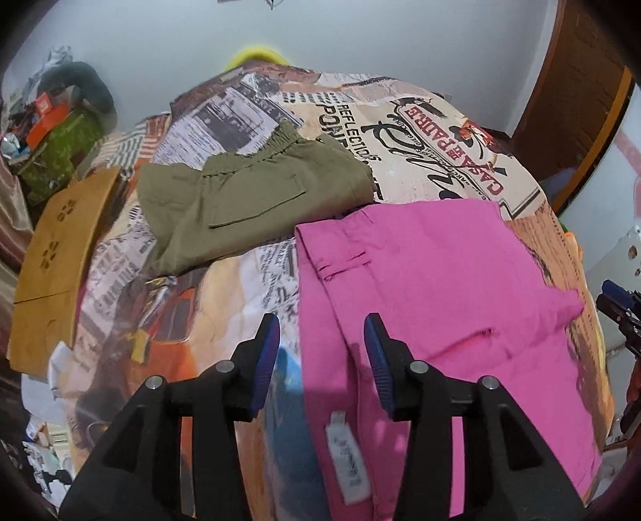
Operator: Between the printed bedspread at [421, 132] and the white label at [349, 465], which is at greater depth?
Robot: the printed bedspread
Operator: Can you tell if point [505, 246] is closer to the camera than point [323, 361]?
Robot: nope
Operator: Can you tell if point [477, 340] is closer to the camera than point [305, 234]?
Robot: yep
